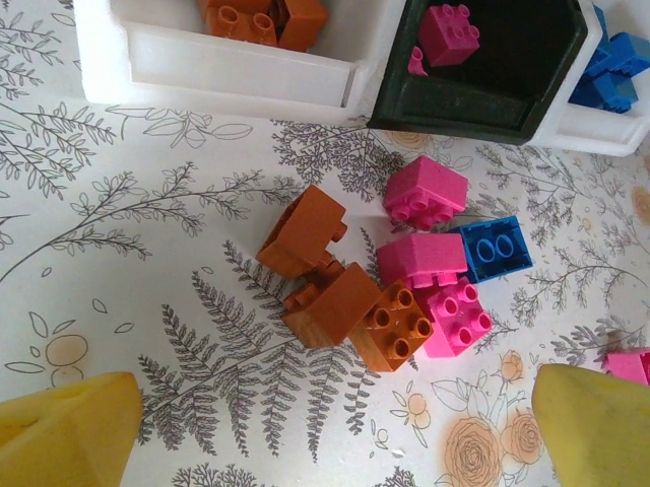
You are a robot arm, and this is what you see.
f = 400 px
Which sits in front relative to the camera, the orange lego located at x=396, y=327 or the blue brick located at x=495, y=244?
The orange lego

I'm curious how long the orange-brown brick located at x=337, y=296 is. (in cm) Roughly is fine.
4 centimeters

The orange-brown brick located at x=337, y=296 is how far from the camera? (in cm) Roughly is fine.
16 centimeters

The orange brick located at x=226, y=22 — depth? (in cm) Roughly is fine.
18 centimeters

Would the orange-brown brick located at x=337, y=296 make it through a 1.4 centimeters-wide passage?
No

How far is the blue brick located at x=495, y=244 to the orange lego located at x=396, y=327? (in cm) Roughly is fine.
8 centimeters

